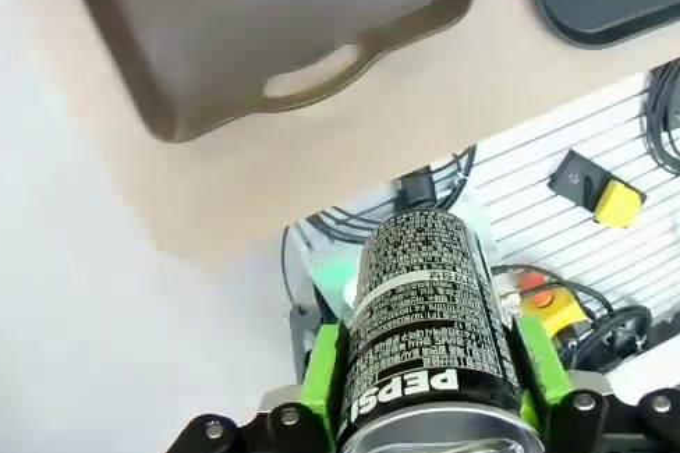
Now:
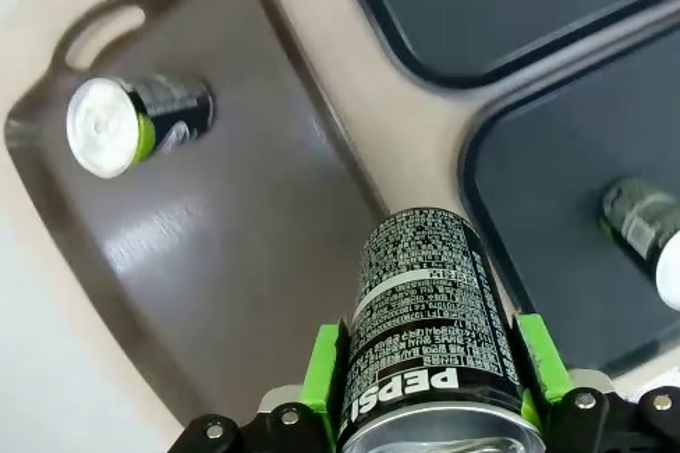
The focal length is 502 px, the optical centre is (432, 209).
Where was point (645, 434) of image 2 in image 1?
on the gripper
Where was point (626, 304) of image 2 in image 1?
out of view
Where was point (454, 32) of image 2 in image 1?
out of view
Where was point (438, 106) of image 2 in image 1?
out of view
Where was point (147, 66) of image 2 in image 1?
out of view
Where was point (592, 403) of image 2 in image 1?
on the gripper
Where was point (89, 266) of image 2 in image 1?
out of view
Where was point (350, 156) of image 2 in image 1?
out of view
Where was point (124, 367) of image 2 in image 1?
[69, 43]
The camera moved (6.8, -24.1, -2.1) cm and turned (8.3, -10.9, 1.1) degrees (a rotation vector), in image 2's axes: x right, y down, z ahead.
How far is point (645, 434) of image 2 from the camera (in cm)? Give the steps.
Same point in image 1: it moves with the camera, so can't triangulate
Depth by eye ≈ 9.3 cm
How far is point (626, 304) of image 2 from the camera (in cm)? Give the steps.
Same point in image 1: out of view, so can't triangulate
Depth by eye ≈ 40.8 cm
